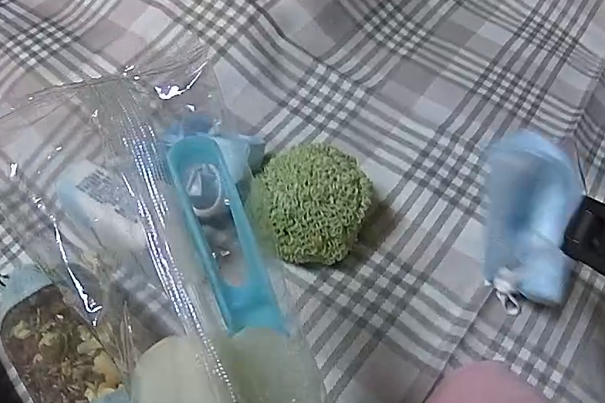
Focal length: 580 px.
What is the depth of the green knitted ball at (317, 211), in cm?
28.5
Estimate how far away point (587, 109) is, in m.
0.34
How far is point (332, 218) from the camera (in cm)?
26.7
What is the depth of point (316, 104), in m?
0.35
